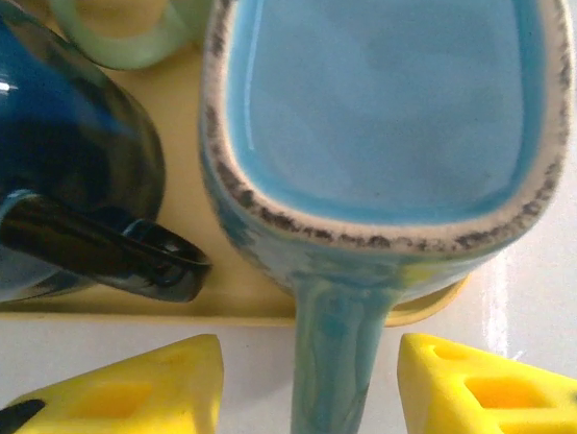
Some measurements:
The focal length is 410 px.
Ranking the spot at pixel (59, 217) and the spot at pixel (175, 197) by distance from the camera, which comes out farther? the spot at pixel (175, 197)
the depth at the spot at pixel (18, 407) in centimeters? 6.5 cm
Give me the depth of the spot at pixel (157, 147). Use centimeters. 15.6 cm
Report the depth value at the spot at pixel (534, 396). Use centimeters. 6.5 cm
